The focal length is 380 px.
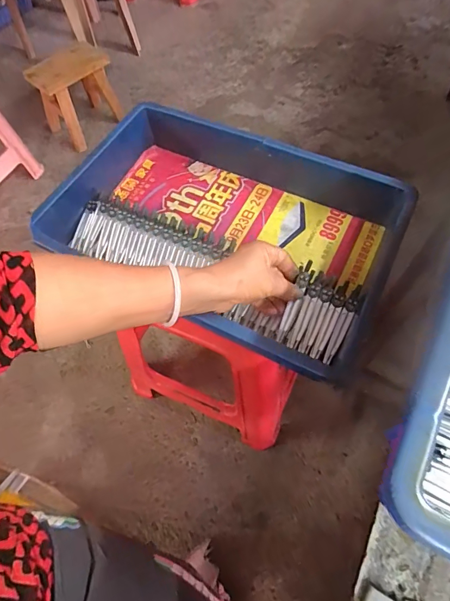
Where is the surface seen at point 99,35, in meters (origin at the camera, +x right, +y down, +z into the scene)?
(-0.555, -1.174, 1.698)

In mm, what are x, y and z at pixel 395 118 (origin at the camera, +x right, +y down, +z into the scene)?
(624, -661, 1399)

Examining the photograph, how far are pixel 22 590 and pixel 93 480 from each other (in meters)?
0.577

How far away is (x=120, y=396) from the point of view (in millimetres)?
915

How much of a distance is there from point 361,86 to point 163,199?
1257mm

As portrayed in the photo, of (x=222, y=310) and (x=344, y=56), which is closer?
(x=222, y=310)

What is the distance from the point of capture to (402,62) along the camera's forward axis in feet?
4.837

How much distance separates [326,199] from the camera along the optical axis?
563 mm

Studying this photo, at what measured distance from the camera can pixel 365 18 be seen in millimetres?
1679

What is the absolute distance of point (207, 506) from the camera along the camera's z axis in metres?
0.804

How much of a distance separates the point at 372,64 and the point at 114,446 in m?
1.608

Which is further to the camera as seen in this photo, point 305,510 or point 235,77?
point 235,77

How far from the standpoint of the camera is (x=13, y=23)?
1526mm

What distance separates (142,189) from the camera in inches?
23.72

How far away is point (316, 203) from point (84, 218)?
0.338m

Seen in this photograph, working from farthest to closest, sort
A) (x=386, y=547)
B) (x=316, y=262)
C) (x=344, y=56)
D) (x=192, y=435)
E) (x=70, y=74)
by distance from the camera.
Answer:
(x=344, y=56) > (x=70, y=74) > (x=192, y=435) > (x=316, y=262) > (x=386, y=547)

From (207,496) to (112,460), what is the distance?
0.737 ft

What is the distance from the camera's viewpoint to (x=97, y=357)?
95.9 cm

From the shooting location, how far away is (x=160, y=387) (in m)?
0.783

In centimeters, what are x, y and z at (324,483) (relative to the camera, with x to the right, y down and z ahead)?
(21.0, 38.4, 80.7)

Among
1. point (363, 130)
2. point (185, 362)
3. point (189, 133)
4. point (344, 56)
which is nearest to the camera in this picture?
point (189, 133)

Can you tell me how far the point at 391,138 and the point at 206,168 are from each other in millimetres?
1043
